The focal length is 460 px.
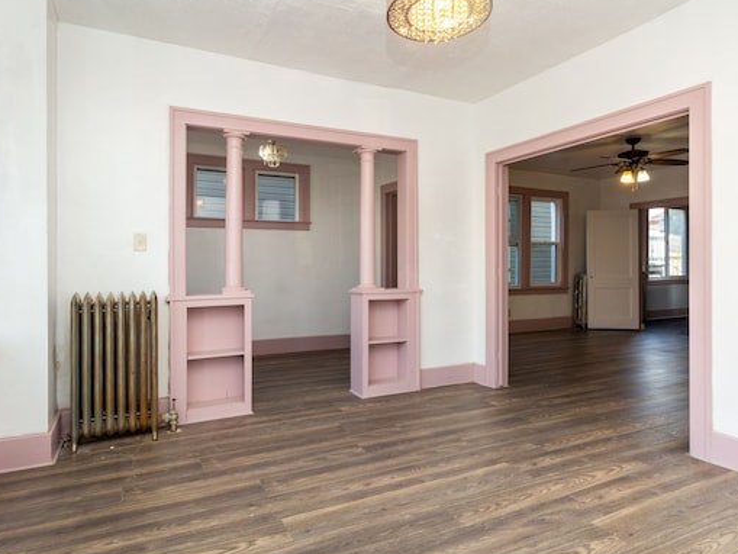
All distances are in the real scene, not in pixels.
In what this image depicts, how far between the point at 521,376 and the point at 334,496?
3.01 m

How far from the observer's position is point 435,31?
2.02 m

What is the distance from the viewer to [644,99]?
119 inches

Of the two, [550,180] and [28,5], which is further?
[550,180]

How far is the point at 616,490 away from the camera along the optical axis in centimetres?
229

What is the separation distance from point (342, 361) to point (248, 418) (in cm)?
211

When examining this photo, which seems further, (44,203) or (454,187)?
(454,187)

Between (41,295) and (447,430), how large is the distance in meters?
2.60

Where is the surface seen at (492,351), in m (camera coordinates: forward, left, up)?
(4.32, -1.13, -0.69)

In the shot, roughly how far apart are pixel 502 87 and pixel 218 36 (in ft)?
7.87

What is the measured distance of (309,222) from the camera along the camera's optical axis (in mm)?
6079

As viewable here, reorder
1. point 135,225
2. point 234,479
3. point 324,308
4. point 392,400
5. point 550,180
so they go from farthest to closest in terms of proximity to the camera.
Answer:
point 550,180 > point 324,308 > point 392,400 > point 135,225 > point 234,479

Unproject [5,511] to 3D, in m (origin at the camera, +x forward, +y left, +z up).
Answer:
(2.01, 1.62, -1.04)

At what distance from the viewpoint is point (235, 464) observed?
8.36ft

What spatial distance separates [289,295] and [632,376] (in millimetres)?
3942

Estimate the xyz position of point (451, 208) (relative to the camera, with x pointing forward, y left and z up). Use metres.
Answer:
(4.40, -0.77, 0.65)

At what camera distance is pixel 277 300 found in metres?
5.92

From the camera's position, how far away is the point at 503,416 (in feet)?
11.3

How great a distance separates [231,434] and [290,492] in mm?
934

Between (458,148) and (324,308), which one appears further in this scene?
(324,308)

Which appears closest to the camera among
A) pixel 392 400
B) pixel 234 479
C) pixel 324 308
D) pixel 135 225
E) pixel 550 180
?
pixel 234 479

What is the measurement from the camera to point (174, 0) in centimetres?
269

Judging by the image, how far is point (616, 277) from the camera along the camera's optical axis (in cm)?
799
